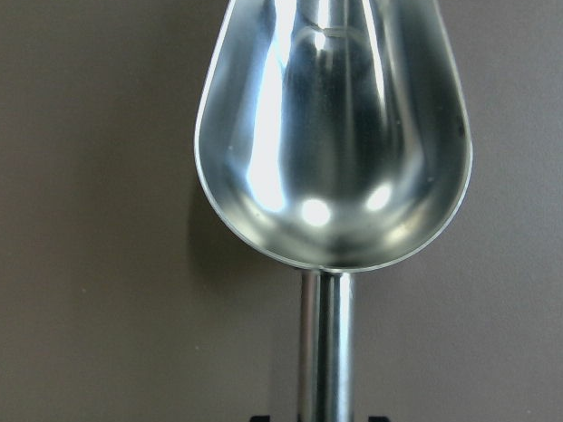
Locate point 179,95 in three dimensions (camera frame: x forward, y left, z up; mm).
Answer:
(190, 46, 52)

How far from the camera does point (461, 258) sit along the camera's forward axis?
188 millimetres

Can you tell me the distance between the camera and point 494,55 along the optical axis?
19.2 cm

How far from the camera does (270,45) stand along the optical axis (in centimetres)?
16.5

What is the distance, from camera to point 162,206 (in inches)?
7.38

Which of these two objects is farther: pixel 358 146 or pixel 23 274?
pixel 23 274

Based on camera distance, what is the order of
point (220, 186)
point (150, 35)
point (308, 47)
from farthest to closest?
1. point (150, 35)
2. point (308, 47)
3. point (220, 186)

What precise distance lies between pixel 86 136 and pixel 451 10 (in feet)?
0.578

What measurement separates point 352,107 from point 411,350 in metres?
0.109

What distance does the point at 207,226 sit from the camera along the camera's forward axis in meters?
0.187

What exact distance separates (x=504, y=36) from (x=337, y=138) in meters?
0.100

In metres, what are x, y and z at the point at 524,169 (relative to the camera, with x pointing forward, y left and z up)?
(0.190, -0.110, 0.019)

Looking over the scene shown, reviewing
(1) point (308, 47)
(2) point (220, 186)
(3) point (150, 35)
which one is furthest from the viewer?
(3) point (150, 35)

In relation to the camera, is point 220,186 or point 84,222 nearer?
point 220,186

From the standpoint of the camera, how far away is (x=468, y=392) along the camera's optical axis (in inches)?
7.28

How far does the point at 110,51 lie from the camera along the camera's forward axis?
0.624 ft

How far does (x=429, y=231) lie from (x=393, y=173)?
2.7 cm

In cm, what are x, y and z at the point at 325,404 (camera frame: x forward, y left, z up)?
(13.0, -1.4, -6.0)

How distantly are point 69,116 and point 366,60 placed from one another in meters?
0.133

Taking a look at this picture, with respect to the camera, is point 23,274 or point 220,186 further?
point 23,274

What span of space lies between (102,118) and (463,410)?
0.207 m

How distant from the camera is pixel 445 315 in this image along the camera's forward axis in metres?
0.187

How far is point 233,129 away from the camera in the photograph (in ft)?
0.508
